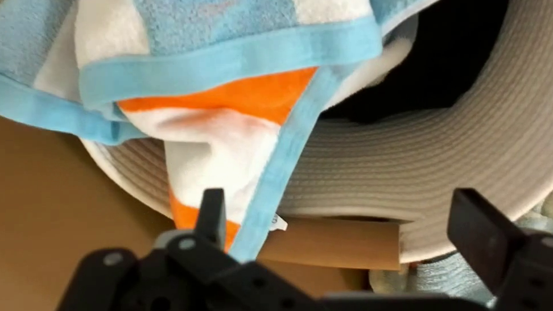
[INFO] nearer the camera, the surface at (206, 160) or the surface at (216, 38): surface at (216, 38)
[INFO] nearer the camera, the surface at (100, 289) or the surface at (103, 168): surface at (100, 289)
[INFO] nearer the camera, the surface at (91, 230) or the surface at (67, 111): surface at (67, 111)
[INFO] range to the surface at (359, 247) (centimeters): 32.7
